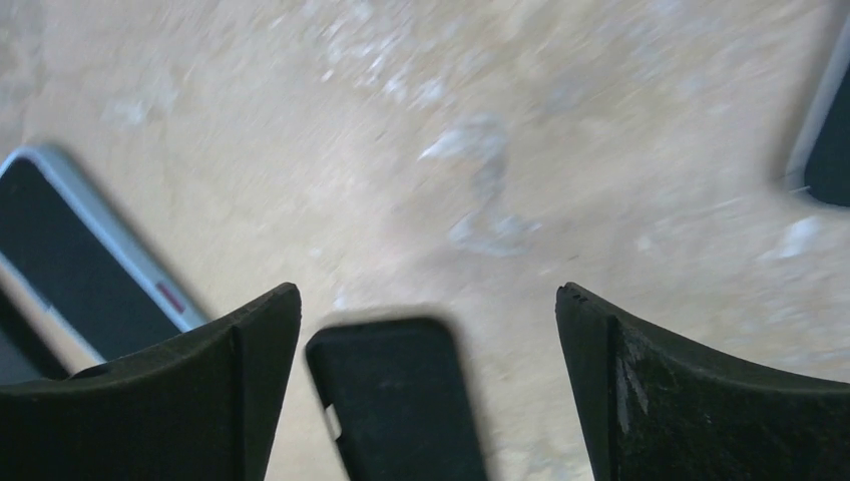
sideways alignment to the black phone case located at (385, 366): left: 2.1 cm
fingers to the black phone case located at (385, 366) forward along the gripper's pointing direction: 0.5 cm
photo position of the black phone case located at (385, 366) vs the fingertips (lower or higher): lower
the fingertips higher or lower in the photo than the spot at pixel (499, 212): lower
